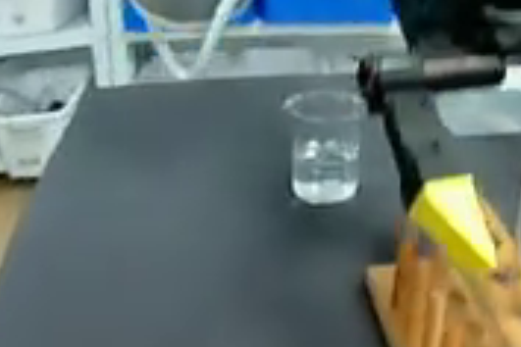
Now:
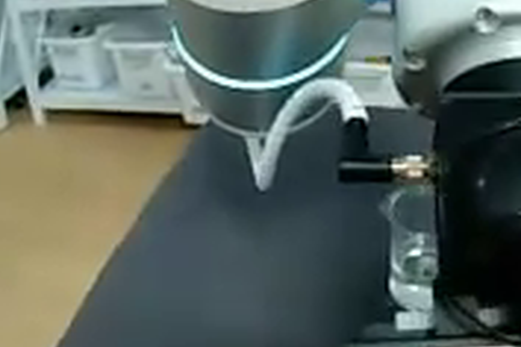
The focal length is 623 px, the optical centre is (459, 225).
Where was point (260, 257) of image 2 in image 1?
[166, 190]
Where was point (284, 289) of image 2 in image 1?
[197, 208]
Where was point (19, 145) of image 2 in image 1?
out of view
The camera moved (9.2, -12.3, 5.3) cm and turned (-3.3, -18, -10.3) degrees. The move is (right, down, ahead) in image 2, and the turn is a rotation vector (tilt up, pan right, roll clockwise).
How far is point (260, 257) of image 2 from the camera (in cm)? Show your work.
In image 1: (166, 190)
Lens distortion: too large to triangulate
Depth ~ 52.0 cm
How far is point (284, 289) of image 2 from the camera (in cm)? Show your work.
In image 1: (197, 208)
Lens distortion: too large to triangulate
Depth ~ 49.4 cm
